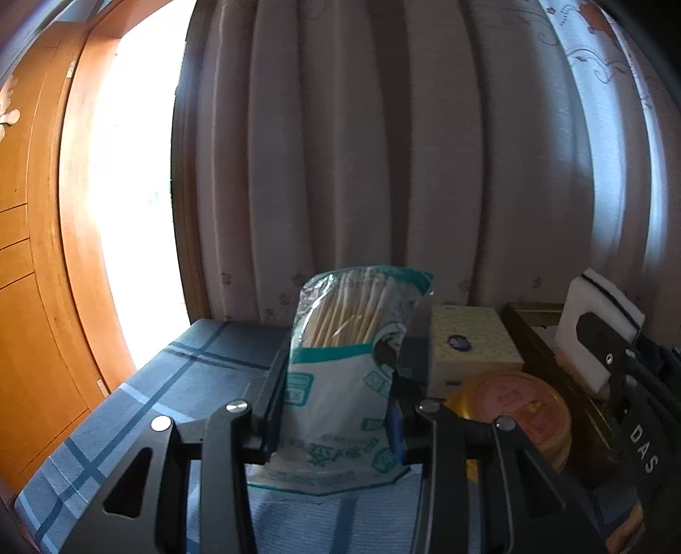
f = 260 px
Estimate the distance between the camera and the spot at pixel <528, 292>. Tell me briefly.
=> 0.305 m or so.
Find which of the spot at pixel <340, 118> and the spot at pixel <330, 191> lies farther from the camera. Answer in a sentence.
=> The farther one is the spot at pixel <330, 191>.
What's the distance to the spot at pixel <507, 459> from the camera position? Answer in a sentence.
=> The camera is 0.049 m from the spot at pixel <507, 459>.
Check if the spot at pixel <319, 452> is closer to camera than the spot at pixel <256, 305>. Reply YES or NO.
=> YES
